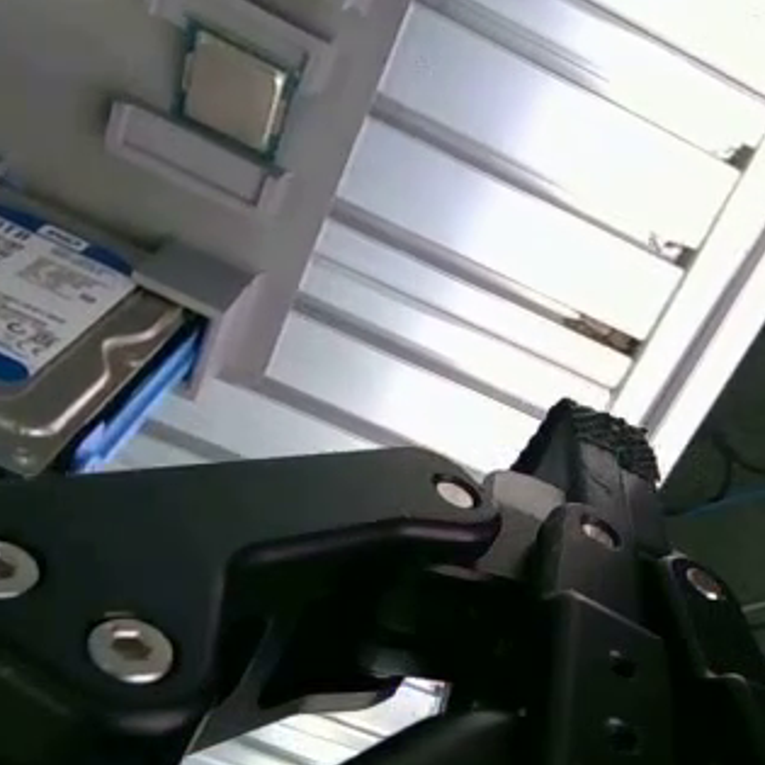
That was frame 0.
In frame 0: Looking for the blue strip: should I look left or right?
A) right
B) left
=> B) left
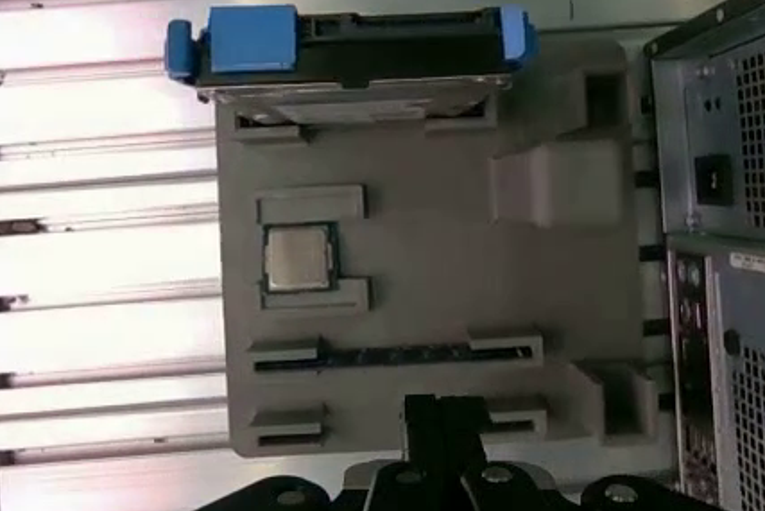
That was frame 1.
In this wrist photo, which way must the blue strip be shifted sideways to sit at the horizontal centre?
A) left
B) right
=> B) right
